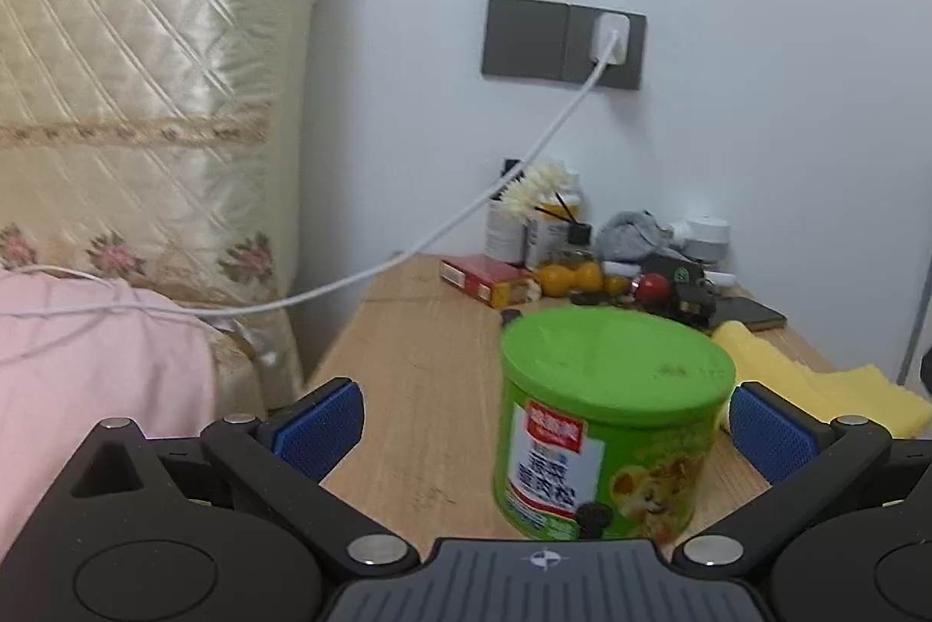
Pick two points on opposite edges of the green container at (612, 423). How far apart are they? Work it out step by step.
True size: about 8.7 cm
Opposite edges: (499, 419), (717, 431)
Size in pixels = sqrt((717 - 499)^2 + (431 - 419)^2) = 218 px
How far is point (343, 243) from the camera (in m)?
0.606
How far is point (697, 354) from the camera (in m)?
0.239
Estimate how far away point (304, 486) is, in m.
0.072
